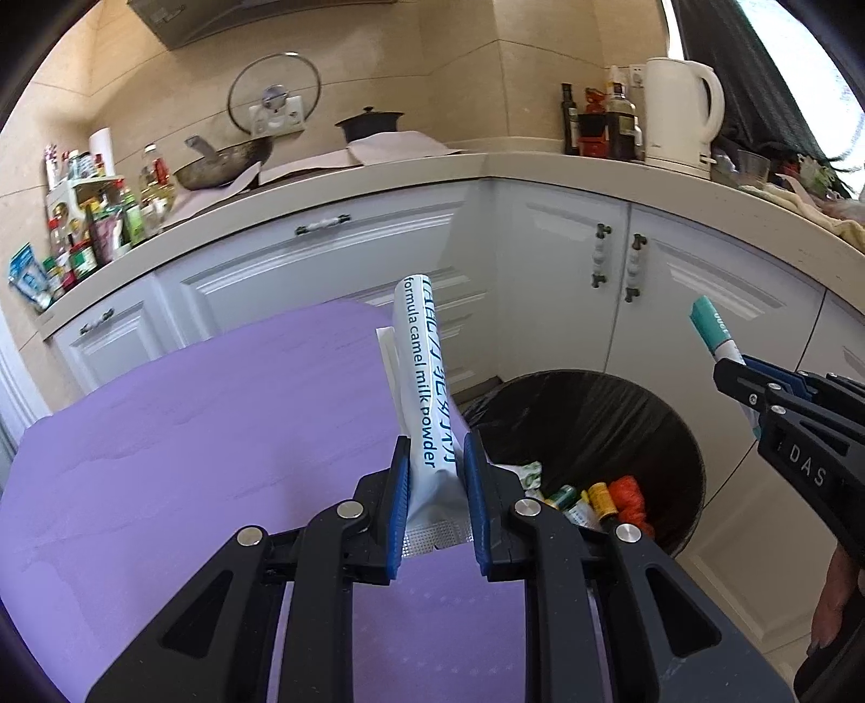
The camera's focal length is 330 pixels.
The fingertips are 71 millimeters off the table.
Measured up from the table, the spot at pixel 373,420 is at 0 millimeters.
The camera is 177 millimeters above the table.
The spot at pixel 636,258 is 25 millimeters above the table.
